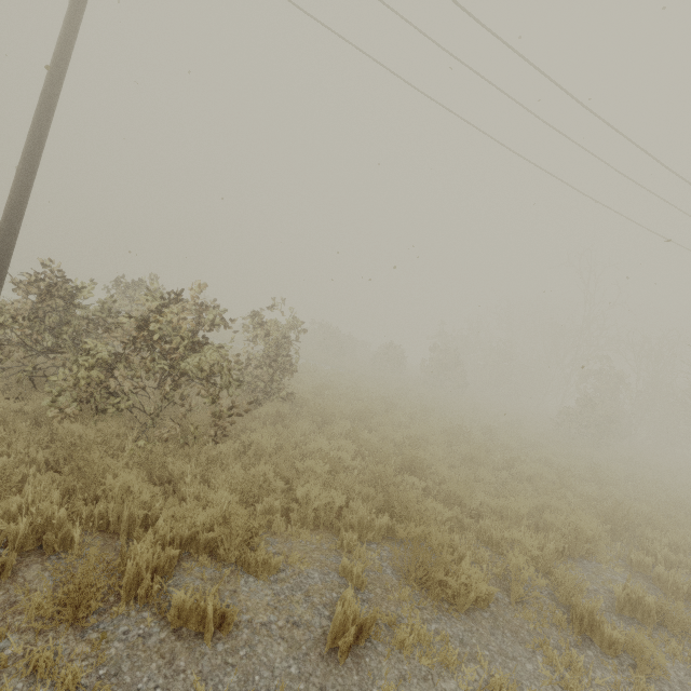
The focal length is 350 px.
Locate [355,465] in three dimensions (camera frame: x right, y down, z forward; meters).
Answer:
(0.21, 2.52, 7.24)

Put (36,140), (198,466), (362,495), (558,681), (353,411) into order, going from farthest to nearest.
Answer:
(353,411), (36,140), (362,495), (198,466), (558,681)

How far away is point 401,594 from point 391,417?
26.3ft

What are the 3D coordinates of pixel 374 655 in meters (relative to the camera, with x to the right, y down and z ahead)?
(0.26, 2.85, 3.17)

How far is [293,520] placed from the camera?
4.97 meters

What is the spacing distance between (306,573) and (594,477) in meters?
10.9

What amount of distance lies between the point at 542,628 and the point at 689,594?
360 centimetres

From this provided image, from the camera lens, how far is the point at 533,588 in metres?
4.80

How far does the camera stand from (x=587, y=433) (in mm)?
18547

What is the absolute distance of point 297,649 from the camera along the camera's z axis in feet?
9.98

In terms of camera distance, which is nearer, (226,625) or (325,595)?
(226,625)

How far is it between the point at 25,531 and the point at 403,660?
3751 mm

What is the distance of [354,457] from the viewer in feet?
26.2

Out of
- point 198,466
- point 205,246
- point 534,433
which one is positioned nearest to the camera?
point 198,466

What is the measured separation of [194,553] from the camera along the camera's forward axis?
385 centimetres

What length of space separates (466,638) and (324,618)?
61.0 inches

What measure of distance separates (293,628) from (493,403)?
23.5m

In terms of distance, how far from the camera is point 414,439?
30.6ft

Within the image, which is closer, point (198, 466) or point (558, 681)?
point (558, 681)

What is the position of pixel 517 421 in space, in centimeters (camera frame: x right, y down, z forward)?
(888, 392, 1781)

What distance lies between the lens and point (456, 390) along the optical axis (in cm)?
2558

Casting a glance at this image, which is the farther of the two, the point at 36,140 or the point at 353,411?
the point at 353,411

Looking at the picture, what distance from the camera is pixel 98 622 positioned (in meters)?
2.83
